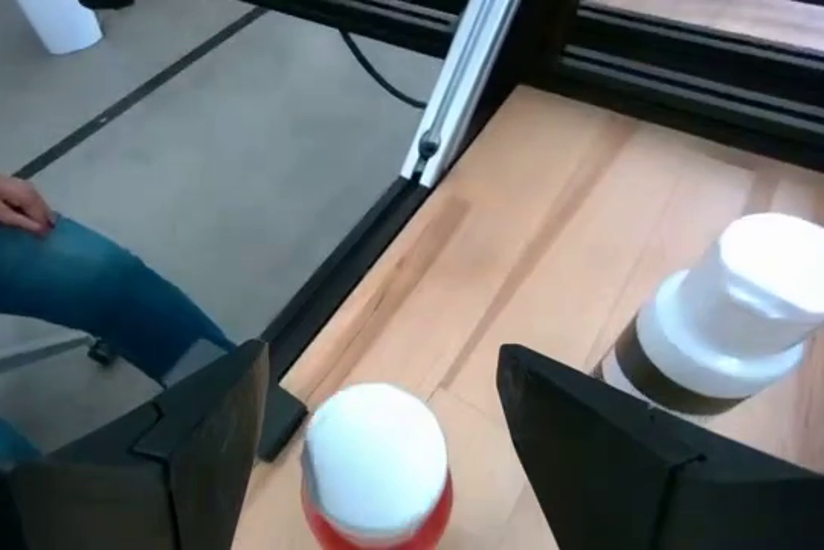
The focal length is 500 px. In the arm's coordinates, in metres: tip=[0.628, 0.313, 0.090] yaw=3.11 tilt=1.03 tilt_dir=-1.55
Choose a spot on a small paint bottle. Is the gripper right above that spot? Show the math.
Small paint bottle: at (377, 491)
Where the gripper would land: (389, 485)
Gap right in the picture ≈ -0.003 m
Gap up in the picture ≈ -0.029 m
Picture right, in the arm's axes = (cos(yaw), sin(yaw)) = (cos(3.11), sin(3.11)) = (-1.000, 0.032)
Picture up, in the arm's axes = (-sin(yaw), cos(yaw)) = (-0.032, -1.000)
Move = gap right × picture right + gap up × picture up = -0.003 × (-1.000, 0.032) + (-0.029) × (-0.032, -1.000) = (0.004, 0.029) m
Goal = tip + move = (0.628, 0.313) + (0.004, 0.029) = (0.632, 0.342) m
Distance to move = √(0.004² + 0.029²) = 0.029 m
Lined up (within 0.02 m)? 0.029 ≥ 0.02, so no
